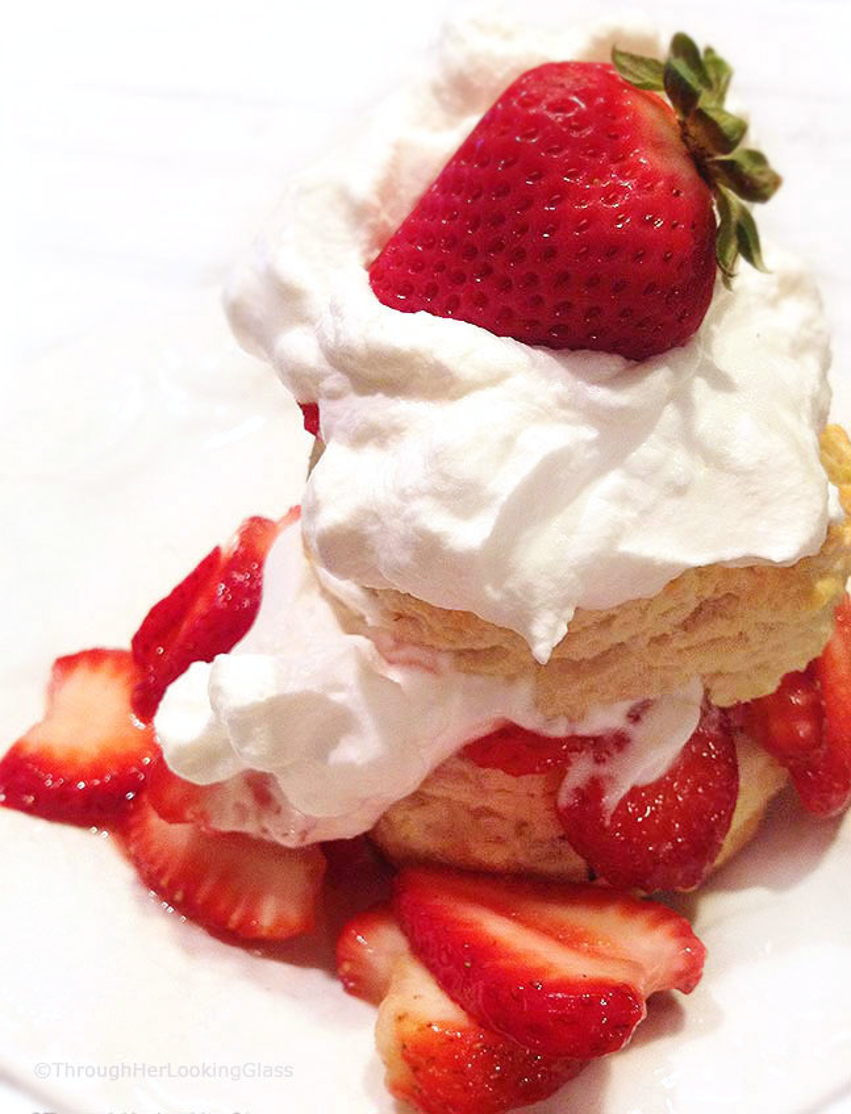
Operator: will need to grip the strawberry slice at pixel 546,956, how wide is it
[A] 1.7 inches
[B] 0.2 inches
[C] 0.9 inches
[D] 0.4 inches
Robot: C
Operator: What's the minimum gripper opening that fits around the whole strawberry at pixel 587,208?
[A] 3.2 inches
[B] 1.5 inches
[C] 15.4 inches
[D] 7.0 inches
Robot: B
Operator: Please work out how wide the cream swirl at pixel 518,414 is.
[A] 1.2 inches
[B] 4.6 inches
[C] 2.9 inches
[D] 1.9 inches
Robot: C
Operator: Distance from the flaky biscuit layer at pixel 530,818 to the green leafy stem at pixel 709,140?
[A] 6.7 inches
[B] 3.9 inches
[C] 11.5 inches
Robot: B
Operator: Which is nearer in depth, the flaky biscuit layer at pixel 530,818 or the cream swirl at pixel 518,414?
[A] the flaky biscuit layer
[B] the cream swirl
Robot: B
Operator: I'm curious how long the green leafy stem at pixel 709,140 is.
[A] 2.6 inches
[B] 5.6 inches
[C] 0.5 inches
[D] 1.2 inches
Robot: D
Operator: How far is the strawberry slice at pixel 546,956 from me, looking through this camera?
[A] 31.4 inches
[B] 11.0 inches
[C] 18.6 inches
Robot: B
